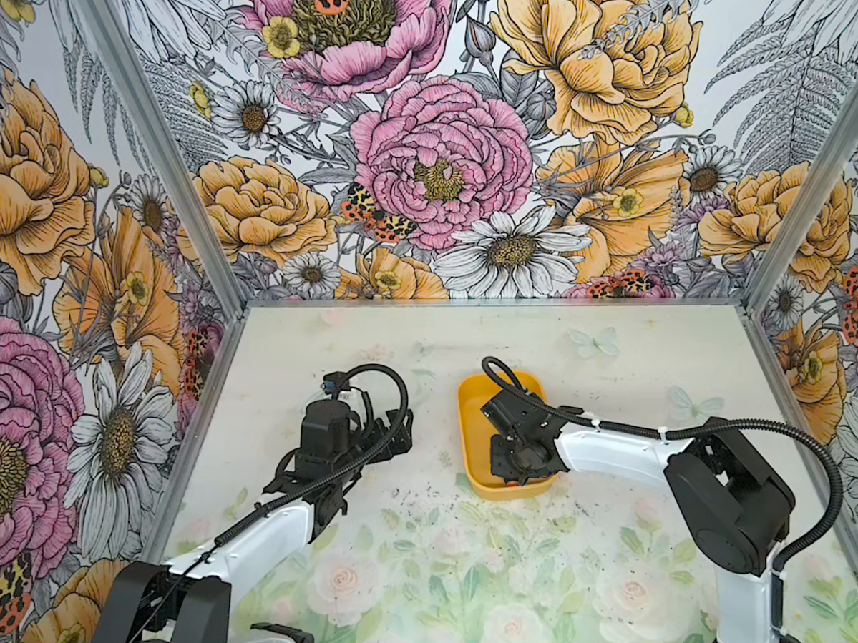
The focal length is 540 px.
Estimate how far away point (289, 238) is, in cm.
114.6
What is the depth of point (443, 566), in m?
0.865
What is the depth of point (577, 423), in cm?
66.8
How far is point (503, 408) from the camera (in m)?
0.767
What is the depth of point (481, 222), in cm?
111.5
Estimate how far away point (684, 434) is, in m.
0.564
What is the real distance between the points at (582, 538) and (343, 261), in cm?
75.1
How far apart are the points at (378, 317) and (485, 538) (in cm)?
55.7
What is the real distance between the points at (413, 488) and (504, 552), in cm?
19.3
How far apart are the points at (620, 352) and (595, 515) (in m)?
0.375
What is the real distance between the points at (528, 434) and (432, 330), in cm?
53.1
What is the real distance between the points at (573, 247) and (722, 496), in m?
0.751
